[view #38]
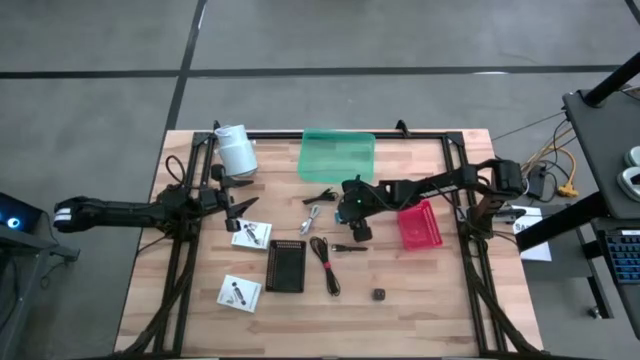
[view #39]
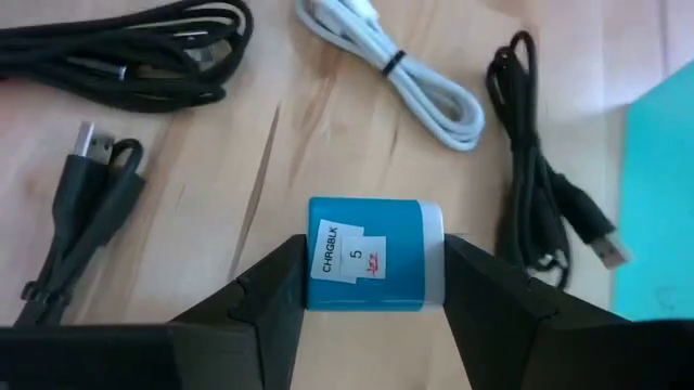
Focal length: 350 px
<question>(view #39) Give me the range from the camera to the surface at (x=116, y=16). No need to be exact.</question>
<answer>about 15 centimetres</answer>
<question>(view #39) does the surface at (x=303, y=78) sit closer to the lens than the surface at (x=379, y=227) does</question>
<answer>nope</answer>
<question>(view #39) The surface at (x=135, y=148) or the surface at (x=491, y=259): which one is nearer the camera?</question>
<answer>the surface at (x=491, y=259)</answer>
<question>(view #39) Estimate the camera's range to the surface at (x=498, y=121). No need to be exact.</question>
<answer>about 18 centimetres</answer>
